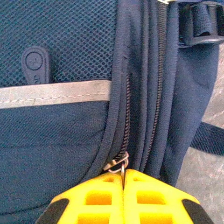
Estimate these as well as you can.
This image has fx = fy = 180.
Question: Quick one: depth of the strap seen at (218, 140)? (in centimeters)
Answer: 14.6

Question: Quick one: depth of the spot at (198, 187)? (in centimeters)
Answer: 14.2

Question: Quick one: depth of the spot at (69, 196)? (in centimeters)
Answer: 6.7

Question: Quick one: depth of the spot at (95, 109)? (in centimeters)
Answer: 8.0

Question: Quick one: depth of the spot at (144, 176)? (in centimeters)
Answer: 8.1

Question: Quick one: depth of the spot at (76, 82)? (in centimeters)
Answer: 7.9

